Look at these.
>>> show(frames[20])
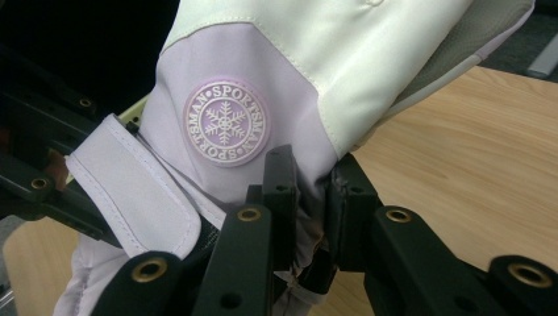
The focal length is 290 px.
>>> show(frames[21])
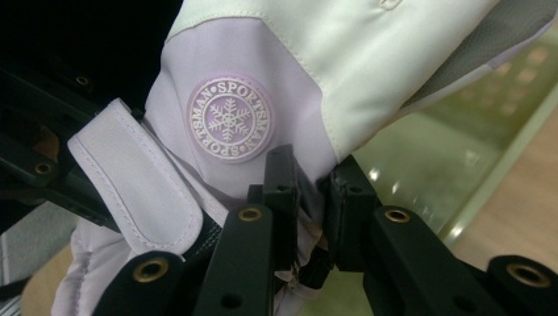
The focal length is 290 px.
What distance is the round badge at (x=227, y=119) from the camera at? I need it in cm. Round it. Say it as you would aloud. Nine centimetres
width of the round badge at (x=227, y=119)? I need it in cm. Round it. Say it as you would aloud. Three centimetres
